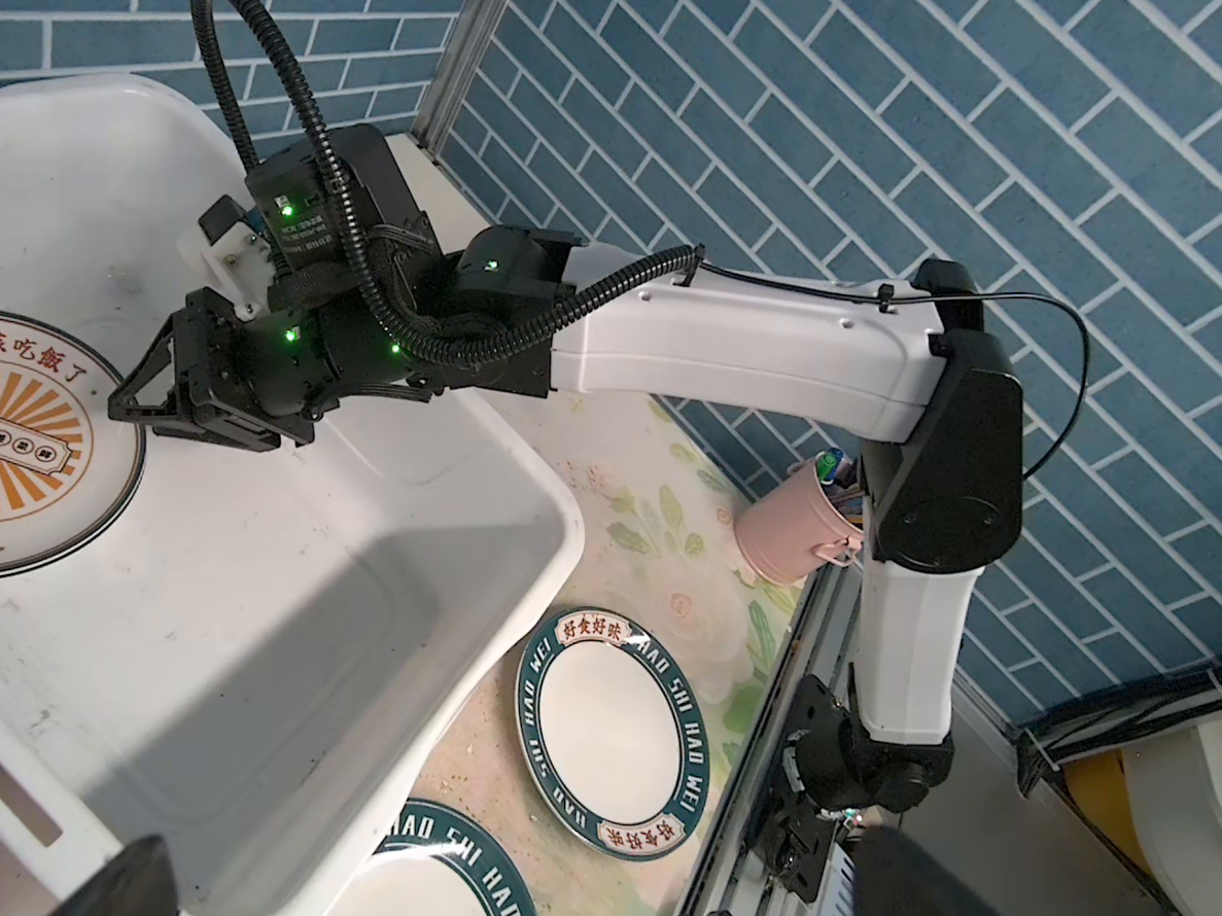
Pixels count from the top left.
Input: Is the pink cup closer to the camera or farther from it than the plastic bin near column 211, row 683?
Output: farther
Input: In this photo, would you say the plastic bin near column 211, row 683 is down or up from the pink cup?
Output: down
Input: If the robot picked up the plastic bin near column 211, row 683, which horizontal direction would it need to carry it to reach the pink cup?
Output: right
Input: Quick check: is the pink cup too wide for fingers that open to 16 cm? Return a boolean.
Output: false
